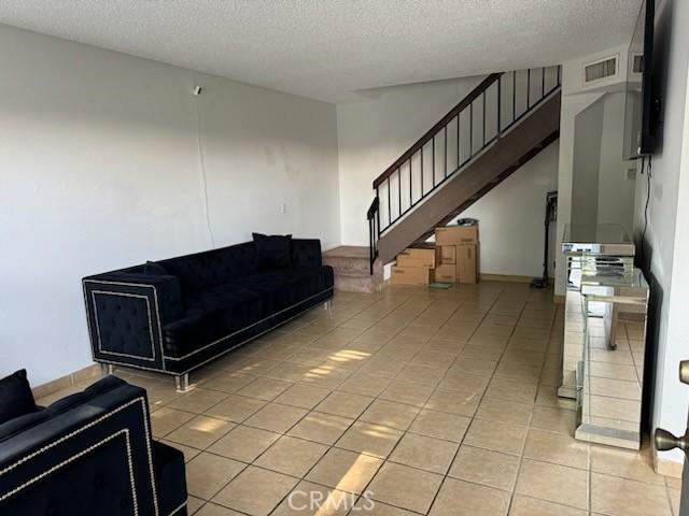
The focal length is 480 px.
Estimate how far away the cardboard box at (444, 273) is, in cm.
645.7
